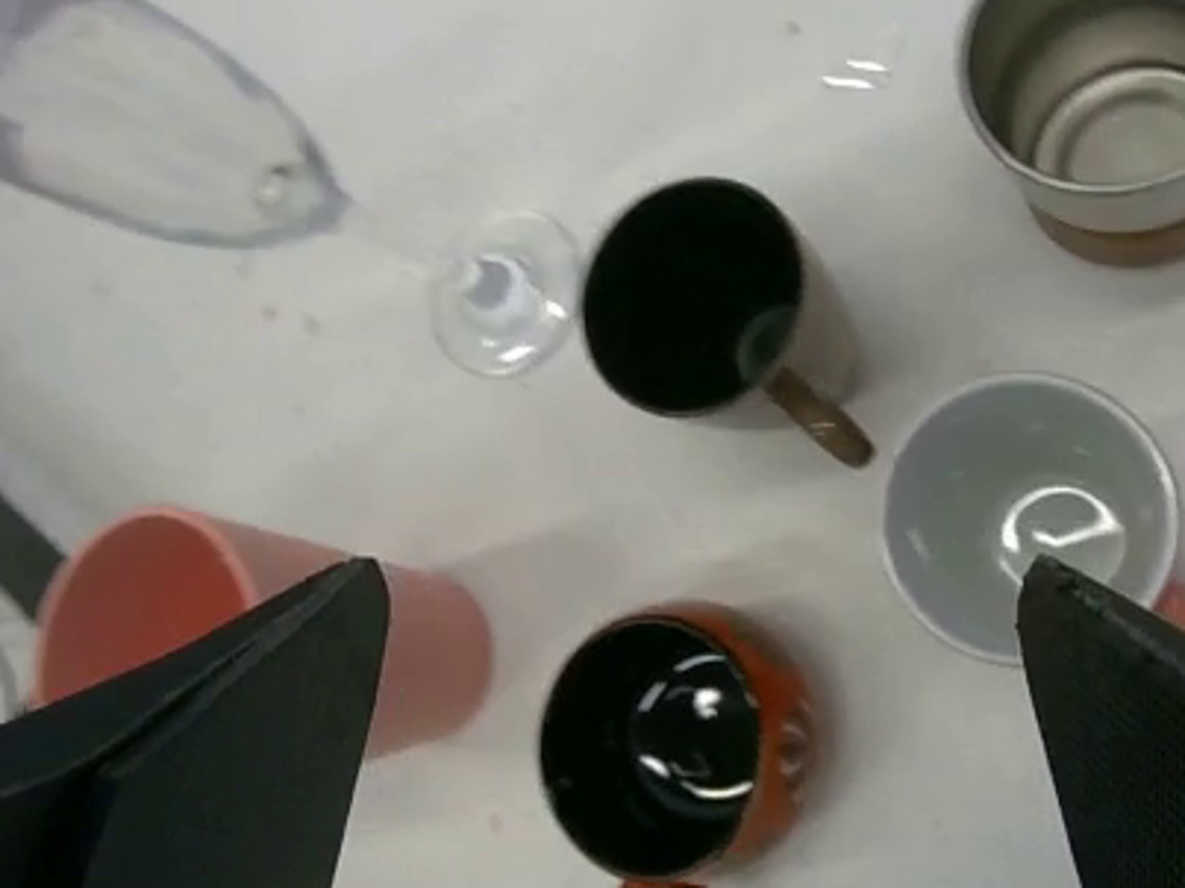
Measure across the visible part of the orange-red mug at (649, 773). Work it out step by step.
Real span ≈ 7.3 cm
Edge pixels: (553, 691), (747, 858)
Span in pixels = sqrt((747 - 553)^2 + (858 - 691)^2) = 256 px
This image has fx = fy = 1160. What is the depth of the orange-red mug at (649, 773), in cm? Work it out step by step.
Depth = focal length * real span / span in pixels = 1160 * 7.3 / 256 = 33.1 cm
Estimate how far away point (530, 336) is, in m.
0.43
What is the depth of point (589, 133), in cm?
43.3
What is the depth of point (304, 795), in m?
0.12
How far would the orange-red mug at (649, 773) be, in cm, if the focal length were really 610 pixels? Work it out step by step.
Depth = focal length * real span / span in pixels = 610 * 7.3 / 256 = 17.4 cm
